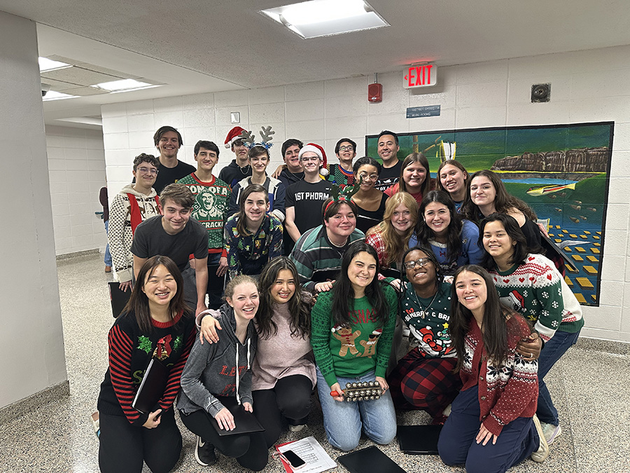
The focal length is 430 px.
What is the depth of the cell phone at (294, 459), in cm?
226.2
